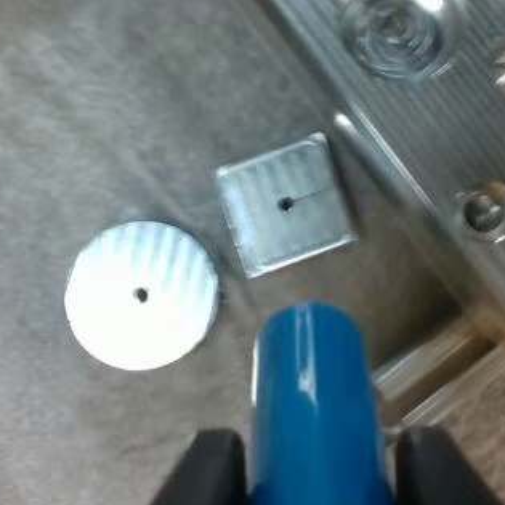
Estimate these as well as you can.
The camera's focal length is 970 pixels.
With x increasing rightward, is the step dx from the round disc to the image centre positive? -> yes
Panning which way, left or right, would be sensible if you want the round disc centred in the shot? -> left
